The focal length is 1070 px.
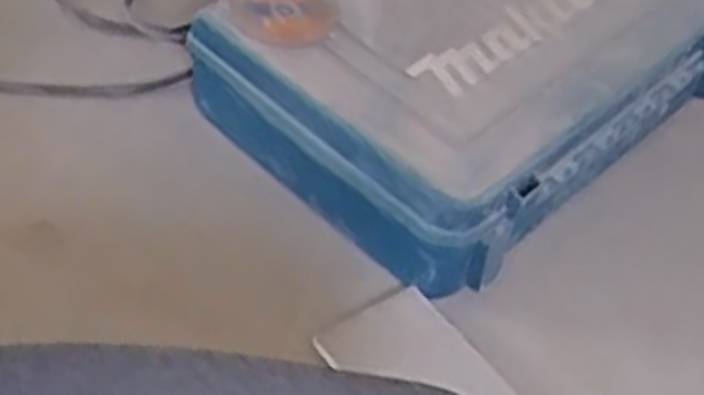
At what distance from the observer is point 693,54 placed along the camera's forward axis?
0.892 metres

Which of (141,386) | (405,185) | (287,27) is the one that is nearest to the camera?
(141,386)

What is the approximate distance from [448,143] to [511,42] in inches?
5.69

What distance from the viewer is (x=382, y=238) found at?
813mm

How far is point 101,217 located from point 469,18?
0.341 metres

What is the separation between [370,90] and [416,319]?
0.580 ft

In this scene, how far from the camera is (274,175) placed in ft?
2.884

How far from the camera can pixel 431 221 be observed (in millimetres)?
756

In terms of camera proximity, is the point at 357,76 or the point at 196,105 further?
the point at 196,105

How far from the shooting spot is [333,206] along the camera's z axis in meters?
0.841

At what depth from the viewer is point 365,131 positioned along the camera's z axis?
777mm

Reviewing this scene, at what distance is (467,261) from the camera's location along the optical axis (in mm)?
775

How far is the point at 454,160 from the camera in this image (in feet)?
2.528

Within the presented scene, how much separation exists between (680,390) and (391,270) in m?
0.229

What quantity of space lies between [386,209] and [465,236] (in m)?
0.065

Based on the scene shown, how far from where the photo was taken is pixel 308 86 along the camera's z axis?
79.3cm

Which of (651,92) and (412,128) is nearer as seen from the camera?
(412,128)

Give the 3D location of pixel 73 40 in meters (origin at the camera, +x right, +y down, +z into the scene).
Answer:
(-0.255, -0.143, 0.971)

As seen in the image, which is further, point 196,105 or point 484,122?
point 196,105

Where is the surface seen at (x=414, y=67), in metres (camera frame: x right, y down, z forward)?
(0.049, -0.102, 0.835)

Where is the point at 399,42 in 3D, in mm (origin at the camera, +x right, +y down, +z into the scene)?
(38, -124, 853)

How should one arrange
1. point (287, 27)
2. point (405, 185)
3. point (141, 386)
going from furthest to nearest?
1. point (287, 27)
2. point (405, 185)
3. point (141, 386)

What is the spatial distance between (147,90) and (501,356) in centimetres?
37.9
